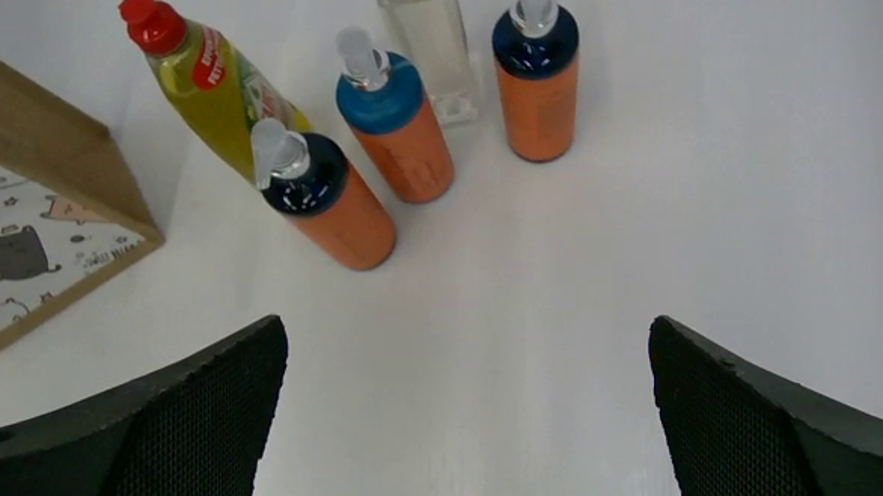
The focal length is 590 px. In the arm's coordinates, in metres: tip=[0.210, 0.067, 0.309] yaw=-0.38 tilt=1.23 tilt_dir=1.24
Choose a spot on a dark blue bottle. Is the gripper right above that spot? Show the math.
Dark blue bottle: pixel (537, 33)
Where the gripper would land: (522, 410)
Offset right in the image ≈ 0.021 m
Offset up in the image ≈ 0.204 m
Image right, in the arm's axes = (cos(yaw), sin(yaw)) = (cos(-0.38), sin(-0.38)) = (0.929, -0.371)
Image up, in the arm's axes = (-sin(yaw), cos(yaw)) = (0.371, 0.929)
Move = offset right * image right + offset up * image up = 0.021 * (0.929, -0.371) + 0.204 * (0.371, 0.929) = (0.095, 0.182) m
Target = tip + move = (0.210, 0.067) + (0.095, 0.182) = (0.305, 0.249) m
Length of the move = sqrt(0.095^2 + 0.182^2) = 0.205 m
Lined up (within 0.02 m)? 0.205 >= 0.02, so no
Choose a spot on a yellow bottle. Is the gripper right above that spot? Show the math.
Yellow bottle: pixel (210, 82)
Where the gripper would land: (522, 410)
Offset right in the image ≈ -0.181 m
Offset up in the image ≈ 0.185 m
Image right, in the arm's axes = (cos(yaw), sin(yaw)) = (cos(-0.38), sin(-0.38)) = (0.929, -0.371)
Image up, in the arm's axes = (-sin(yaw), cos(yaw)) = (0.371, 0.929)
Move = offset right * image right + offset up * image up = -0.181 * (0.929, -0.371) + 0.185 * (0.371, 0.929) = (-0.100, 0.239) m
Target = tip + move = (0.210, 0.067) + (-0.100, 0.239) = (0.110, 0.306) m
Length of the move = sqrt((-0.100)^2 + 0.239^2) = 0.259 m
Lined up (within 0.02 m)? 0.259 >= 0.02, so no
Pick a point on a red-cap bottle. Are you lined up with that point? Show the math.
Red-cap bottle: pixel (155, 26)
Where the gripper would land: (522, 410)
Offset right in the image ≈ -0.192 m
Offset up in the image ≈ 0.195 m
Image right, in the arm's axes = (cos(yaw), sin(yaw)) = (cos(-0.38), sin(-0.38)) = (0.929, -0.371)
Image up, in the arm's axes = (-sin(yaw), cos(yaw)) = (0.371, 0.929)
Move = offset right * image right + offset up * image up = -0.192 * (0.929, -0.371) + 0.195 * (0.371, 0.929) = (-0.106, 0.252) m
Target = tip + move = (0.210, 0.067) + (-0.106, 0.252) = (0.104, 0.319) m
Length of the move = sqrt((-0.106)^2 + 0.252^2) = 0.273 m
Lined up (within 0.02 m)? 0.273 >= 0.02, so no
